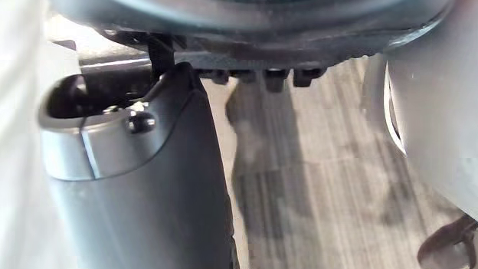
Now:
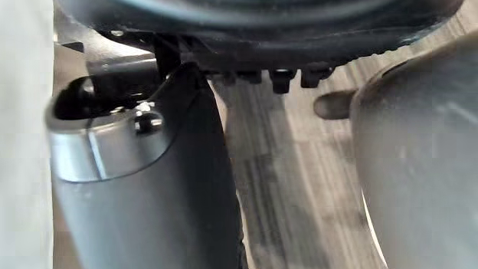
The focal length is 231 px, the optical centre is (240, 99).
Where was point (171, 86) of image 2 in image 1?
on the gripper
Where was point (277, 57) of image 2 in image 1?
on the gripper
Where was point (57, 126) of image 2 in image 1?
on the gripper
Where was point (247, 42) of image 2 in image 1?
on the gripper
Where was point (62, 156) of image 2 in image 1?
on the gripper
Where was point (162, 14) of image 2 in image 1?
on the gripper
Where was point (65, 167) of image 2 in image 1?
on the gripper
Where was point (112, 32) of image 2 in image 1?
on the gripper
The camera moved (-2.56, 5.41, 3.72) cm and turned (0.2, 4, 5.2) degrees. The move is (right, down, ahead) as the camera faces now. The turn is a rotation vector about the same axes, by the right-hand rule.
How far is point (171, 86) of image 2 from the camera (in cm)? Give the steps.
In image 1: it moves with the camera, so can't triangulate
Estimated depth ≈ 5.9 cm
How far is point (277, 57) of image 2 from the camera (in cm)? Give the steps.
In image 1: it moves with the camera, so can't triangulate
Estimated depth ≈ 7.5 cm
